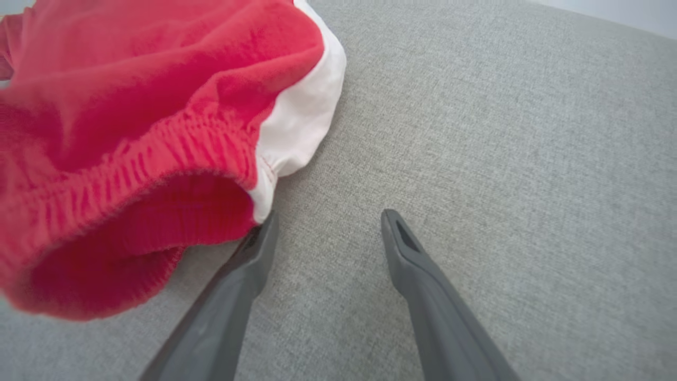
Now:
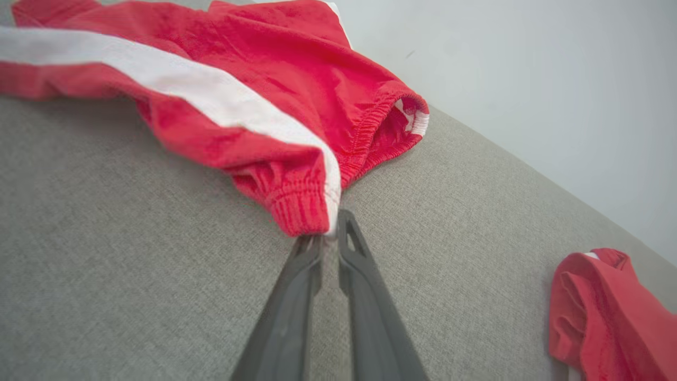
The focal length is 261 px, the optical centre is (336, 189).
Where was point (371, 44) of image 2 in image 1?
out of view
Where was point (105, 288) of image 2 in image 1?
out of view
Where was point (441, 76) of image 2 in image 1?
out of view
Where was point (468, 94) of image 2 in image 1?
out of view
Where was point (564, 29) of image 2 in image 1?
out of view
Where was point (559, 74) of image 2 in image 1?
out of view
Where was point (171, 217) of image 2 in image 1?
[247, 338]
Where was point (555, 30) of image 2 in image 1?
out of view
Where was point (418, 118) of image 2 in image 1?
moved
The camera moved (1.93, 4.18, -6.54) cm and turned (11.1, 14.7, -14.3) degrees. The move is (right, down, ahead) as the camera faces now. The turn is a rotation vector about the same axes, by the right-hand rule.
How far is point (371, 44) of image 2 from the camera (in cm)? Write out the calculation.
In image 1: out of view, so can't triangulate
Depth ≈ 51.6 cm
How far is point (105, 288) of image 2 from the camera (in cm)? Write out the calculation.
In image 1: out of view, so can't triangulate
Depth ≈ 11.2 cm
